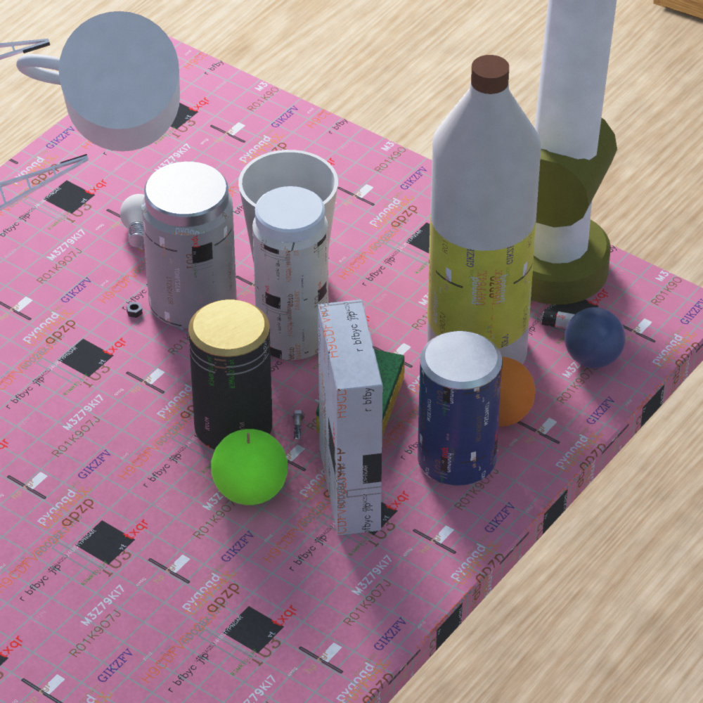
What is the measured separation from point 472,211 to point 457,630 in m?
1.132

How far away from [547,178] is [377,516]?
336 mm

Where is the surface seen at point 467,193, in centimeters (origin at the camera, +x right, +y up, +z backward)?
(9.4, 12.7, -205.4)

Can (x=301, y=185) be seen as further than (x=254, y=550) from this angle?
Yes

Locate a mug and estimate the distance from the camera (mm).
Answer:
(114, 79), 1933 mm

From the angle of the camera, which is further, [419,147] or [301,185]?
[419,147]

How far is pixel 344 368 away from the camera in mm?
1975

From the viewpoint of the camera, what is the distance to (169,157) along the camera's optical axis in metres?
2.418

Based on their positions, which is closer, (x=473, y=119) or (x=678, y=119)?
(x=473, y=119)

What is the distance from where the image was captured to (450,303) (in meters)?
2.146

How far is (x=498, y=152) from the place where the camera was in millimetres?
2033

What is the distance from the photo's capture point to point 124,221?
91.46 inches

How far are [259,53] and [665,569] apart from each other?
45.98 inches

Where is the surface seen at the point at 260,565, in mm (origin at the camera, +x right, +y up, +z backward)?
(-73, -172, -2054)

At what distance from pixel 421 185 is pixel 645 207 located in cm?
132.2

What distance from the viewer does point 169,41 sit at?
6.360 ft

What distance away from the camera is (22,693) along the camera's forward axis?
1961 mm

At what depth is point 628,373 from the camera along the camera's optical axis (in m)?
2.211

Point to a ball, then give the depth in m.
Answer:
[595, 337], 2.178 m
